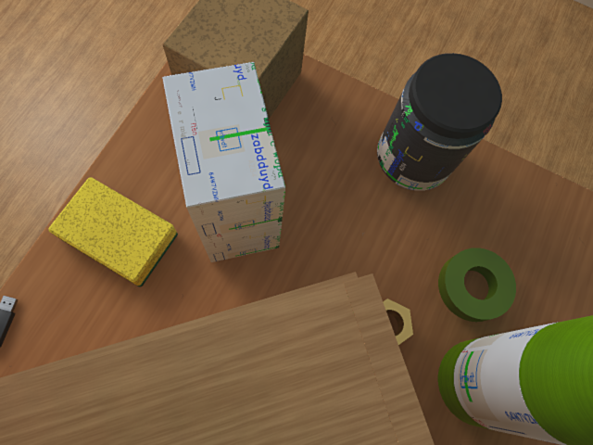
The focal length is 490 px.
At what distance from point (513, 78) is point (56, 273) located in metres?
1.484

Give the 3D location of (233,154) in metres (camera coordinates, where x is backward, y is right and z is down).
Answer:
(-0.332, -0.043, -0.046)

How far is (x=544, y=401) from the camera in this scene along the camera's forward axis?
0.279m

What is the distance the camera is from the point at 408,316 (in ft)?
1.452

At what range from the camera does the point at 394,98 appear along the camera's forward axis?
0.537m

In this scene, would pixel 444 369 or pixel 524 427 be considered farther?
pixel 444 369

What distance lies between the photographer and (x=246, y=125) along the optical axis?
0.340 meters

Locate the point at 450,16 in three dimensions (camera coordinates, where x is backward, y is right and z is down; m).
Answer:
(-1.583, 0.501, -0.669)

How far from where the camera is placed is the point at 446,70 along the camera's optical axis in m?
0.403

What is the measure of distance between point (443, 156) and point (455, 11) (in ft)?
4.541

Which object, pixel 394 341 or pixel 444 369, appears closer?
pixel 394 341

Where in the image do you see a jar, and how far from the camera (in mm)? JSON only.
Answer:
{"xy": [438, 120], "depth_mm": 387}

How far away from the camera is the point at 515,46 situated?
1.562 m

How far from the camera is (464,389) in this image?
0.387 m

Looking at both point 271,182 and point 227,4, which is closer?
point 271,182

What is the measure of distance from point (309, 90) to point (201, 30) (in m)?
0.142

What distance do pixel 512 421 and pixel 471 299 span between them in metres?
0.140

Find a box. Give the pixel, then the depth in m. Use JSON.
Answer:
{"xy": [243, 42], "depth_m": 0.432}

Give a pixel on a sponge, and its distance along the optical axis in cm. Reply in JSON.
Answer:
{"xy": [114, 231], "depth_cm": 44.4}

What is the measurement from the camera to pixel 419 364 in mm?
450
